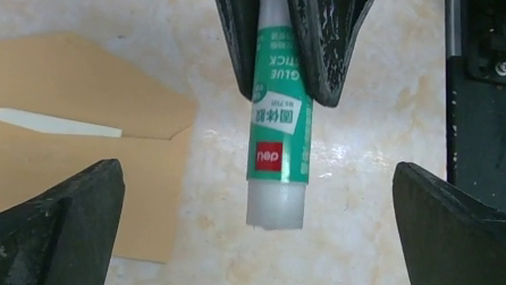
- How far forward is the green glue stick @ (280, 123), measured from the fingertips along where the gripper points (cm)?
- 1.0 cm
